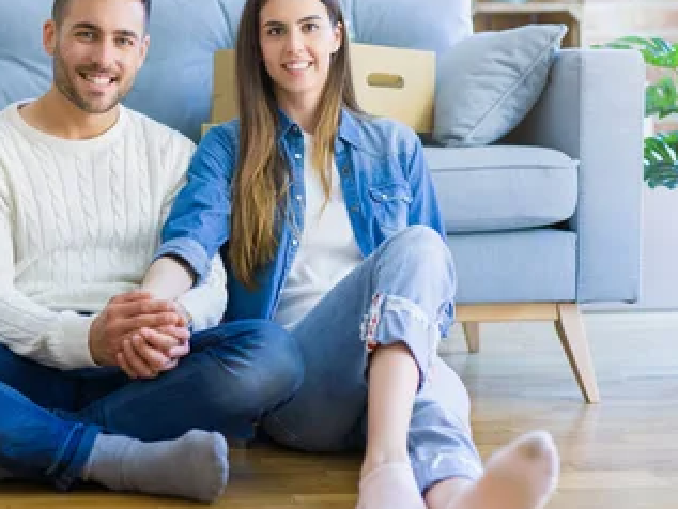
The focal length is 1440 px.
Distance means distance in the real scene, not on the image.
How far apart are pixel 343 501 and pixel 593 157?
1014mm

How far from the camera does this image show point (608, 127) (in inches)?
105

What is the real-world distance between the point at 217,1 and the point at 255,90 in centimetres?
96

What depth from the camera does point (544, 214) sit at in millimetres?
2620

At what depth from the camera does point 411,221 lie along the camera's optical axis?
2.19 metres

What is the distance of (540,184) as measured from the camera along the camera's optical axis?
2612 millimetres

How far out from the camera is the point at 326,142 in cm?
217

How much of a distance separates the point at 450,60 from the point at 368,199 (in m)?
0.79

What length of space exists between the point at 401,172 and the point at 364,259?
0.21 metres

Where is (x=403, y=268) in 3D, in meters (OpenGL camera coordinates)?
(0.08, -0.02, -1.86)

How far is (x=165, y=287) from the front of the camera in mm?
1964

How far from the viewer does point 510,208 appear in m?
2.60

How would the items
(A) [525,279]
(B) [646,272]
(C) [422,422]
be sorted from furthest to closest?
(B) [646,272] → (A) [525,279] → (C) [422,422]

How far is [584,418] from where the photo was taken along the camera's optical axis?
8.32ft

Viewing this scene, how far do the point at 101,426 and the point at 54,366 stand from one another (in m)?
0.11

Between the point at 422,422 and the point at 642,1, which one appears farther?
the point at 642,1

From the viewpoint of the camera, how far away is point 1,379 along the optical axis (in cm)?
198

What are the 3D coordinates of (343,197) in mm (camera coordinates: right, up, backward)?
(6, 86, -2174)

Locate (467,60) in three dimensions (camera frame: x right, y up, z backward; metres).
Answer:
(0.25, 0.37, -2.80)

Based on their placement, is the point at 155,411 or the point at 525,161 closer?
the point at 155,411

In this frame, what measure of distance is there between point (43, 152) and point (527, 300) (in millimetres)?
980

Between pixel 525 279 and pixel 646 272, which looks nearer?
pixel 525 279

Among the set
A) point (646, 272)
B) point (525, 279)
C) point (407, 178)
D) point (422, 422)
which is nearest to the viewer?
point (422, 422)
